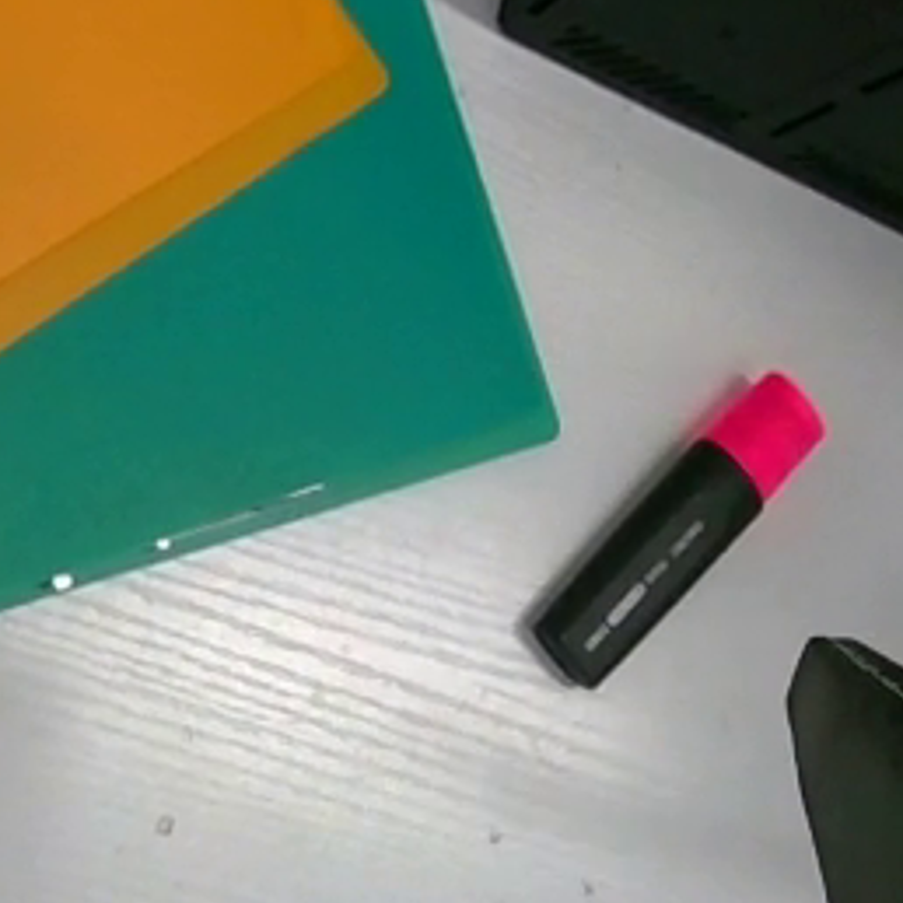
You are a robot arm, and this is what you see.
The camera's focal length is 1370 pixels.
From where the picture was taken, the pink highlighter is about 0.354 m away.
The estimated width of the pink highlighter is 0.024 m.
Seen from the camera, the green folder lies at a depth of 0.327 m.
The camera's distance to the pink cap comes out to 0.375 m.
